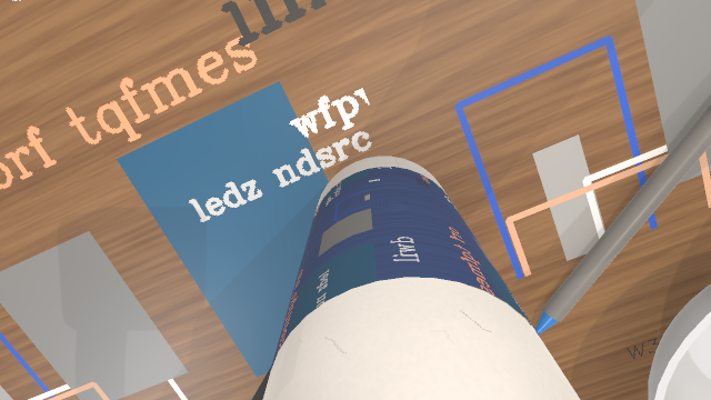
Query: Is it the spot at (320,13) or the bottle at (403,302) that's closer to the camera?
Result: The bottle at (403,302)
Query: If you stretched a string from the pen at (629,221) straight to the bottle at (403,302), how long would it be? Answer in metres. No need to be exact.
Result: 0.12 m
Query: Identify the one closer to the camera: the spot at (222,229) or the spot at (586,2).
Result: The spot at (586,2)
Query: Estimate how far from the lens the pen at (629,221) is. Answer in metres. No need to be exact.
Result: 0.14 m
Query: What distance is the spot at (197,9) from the camera at? Answer in metres. No need to be exact.
Result: 0.13 m
Query: Camera-to-spot at (633,378) range? Answer in metres. No need to be exact.
Result: 0.17 m
